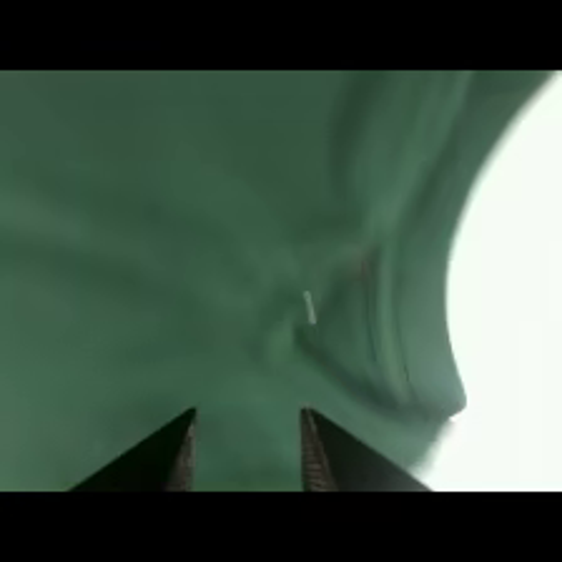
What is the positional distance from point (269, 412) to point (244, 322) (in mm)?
55

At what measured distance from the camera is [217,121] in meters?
0.214

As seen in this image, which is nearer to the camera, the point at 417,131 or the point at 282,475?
the point at 417,131

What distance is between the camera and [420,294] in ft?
0.774

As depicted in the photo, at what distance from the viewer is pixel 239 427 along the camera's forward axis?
299 mm

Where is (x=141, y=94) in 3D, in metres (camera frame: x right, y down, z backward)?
(-0.038, -0.082, -0.215)

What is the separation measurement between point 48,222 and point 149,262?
0.047m

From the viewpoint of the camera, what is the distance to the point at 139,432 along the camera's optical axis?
12.44 inches

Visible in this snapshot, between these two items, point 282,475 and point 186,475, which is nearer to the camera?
point 186,475

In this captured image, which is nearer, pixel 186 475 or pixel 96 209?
pixel 186 475

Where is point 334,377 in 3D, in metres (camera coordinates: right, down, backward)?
(0.042, 0.030, -0.269)

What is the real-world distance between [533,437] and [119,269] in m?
0.205

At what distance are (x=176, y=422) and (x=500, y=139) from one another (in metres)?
0.145

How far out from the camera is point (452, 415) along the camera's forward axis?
0.267 meters

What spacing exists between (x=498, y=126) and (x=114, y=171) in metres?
0.145

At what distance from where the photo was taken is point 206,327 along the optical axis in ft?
0.879

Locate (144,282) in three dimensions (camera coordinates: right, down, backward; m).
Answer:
(-0.045, -0.014, -0.261)

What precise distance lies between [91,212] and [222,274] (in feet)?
0.203

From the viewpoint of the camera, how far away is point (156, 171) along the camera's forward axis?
231 millimetres

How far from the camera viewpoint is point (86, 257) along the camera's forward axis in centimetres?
26.0

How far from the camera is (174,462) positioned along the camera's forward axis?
15.7cm
